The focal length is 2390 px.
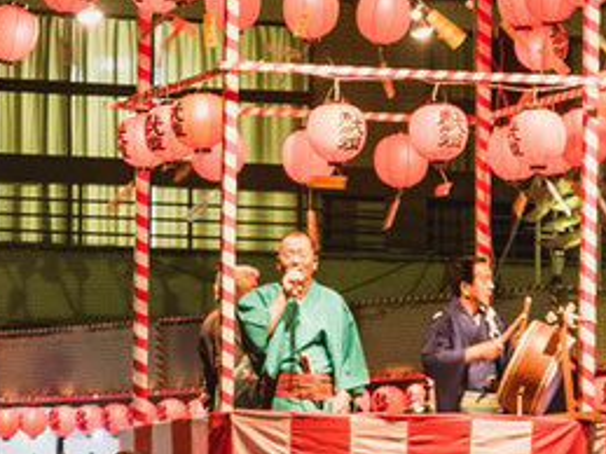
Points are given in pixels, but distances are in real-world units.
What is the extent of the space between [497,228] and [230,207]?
45.9ft

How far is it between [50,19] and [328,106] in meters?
11.3

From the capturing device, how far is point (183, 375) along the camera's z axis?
26384 mm

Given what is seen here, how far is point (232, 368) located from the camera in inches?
636

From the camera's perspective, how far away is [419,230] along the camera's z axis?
3003cm

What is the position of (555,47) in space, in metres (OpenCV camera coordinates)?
(2.15, -1.52, 20.47)

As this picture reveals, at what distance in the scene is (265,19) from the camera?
97.6ft

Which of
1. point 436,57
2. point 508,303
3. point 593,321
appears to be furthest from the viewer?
point 436,57

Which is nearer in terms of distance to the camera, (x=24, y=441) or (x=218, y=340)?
(x=218, y=340)

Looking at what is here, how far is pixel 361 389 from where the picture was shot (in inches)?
680

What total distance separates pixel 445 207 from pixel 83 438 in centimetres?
556

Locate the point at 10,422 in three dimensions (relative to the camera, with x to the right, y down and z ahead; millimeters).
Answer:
(-3434, 2293, 28058)

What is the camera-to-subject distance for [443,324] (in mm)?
17464

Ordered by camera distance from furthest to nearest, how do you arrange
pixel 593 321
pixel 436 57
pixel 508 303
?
pixel 436 57 → pixel 508 303 → pixel 593 321

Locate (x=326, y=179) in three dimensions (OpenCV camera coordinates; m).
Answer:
(0.19, -0.39, 19.58)

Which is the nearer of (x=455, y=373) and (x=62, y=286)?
(x=455, y=373)

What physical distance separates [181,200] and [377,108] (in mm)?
2751

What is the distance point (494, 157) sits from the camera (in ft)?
63.6

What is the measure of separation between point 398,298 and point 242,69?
10826mm

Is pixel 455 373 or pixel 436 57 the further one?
pixel 436 57

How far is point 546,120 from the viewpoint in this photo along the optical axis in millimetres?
18402

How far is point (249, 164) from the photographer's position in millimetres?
29161

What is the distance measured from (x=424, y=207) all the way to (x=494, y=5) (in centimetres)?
1004
